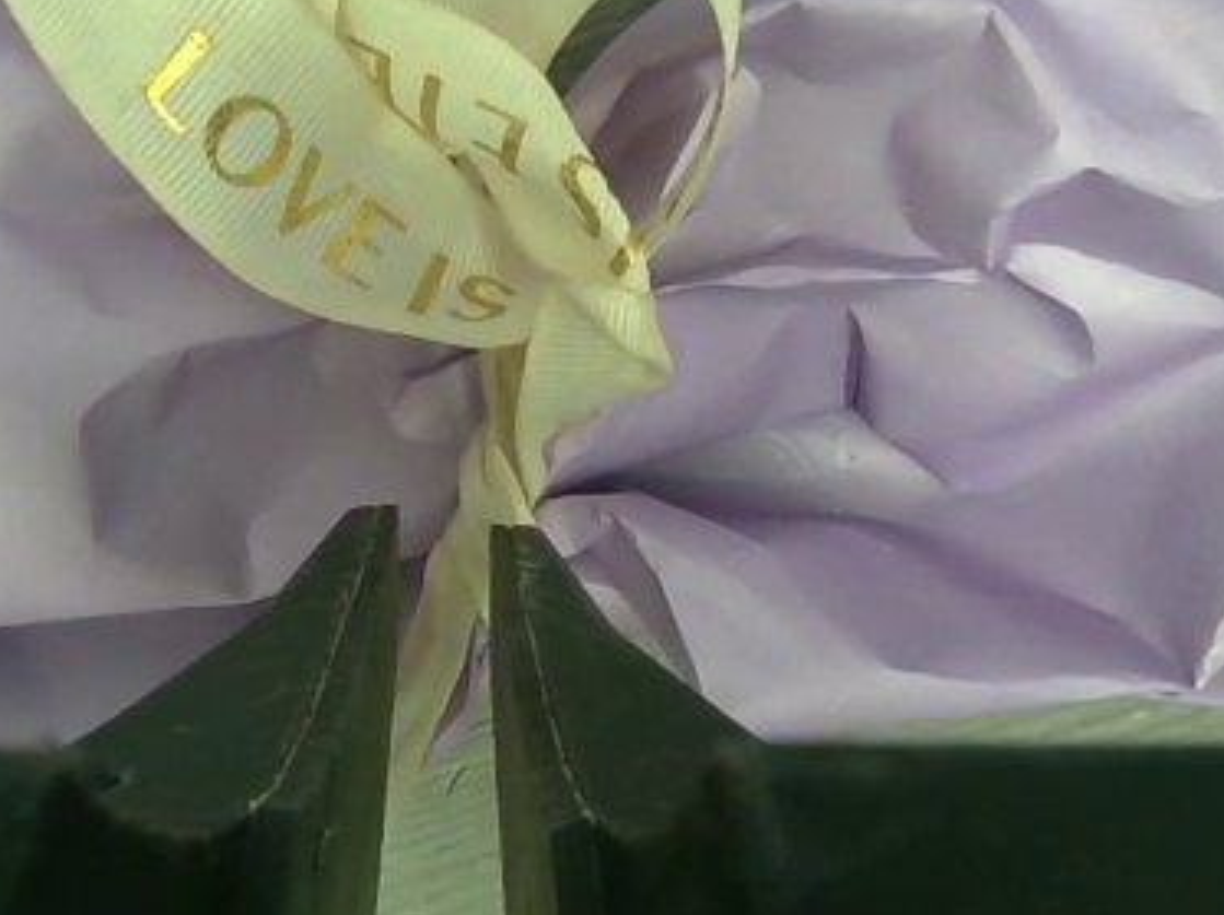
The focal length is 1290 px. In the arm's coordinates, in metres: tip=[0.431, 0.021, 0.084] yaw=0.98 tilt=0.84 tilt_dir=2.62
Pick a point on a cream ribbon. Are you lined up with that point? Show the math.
Cream ribbon: pixel (349, 132)
Spot straight below the gripper: (442, 548)
Gap right in the image ≈ -0.008 m
Gap up in the image ≈ 0.046 m
Image right, in the arm's axes = (cos(yaw), sin(yaw)) = (cos(0.98), sin(0.98)) = (0.557, 0.830)
Image up, in the arm's axes = (-sin(yaw), cos(yaw)) = (-0.830, 0.557)
Move = gap right × image right + gap up × image up = -0.008 × (0.557, 0.830) + 0.046 × (-0.830, 0.557) = (-0.043, 0.019) m
New position = tip + move = (0.431, 0.021) + (-0.043, 0.019) = (0.388, 0.040) m
Distance to move = √((-0.043)² + 0.019²) = 0.047 m
Lined up (within 0.02 m)? 0.047 ≥ 0.02, so no
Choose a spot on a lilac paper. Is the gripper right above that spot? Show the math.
Lilac paper: pixel (1087, 286)
Spot straight below the gripper: (442, 548)
Gap right in the image ≈ 0.078 m
Gap up in the image ≈ 0.032 m
Image right, in the arm's axes = (cos(yaw), sin(yaw)) = (cos(0.98), sin(0.98)) = (0.557, 0.830)
Image up, in the arm's axes = (-sin(yaw), cos(yaw)) = (-0.830, 0.557)
Move = gap right × image right + gap up × image up = 0.078 × (0.557, 0.830) + 0.032 × (-0.830, 0.557) = (0.017, 0.083) m
New position = tip + move = (0.431, 0.021) + (0.017, 0.083) = (0.448, 0.104) m
Distance to move = √(0.017² + 0.083²) = 0.085 m
Lined up (within 0.02 m)? 0.085 ≥ 0.02, so no
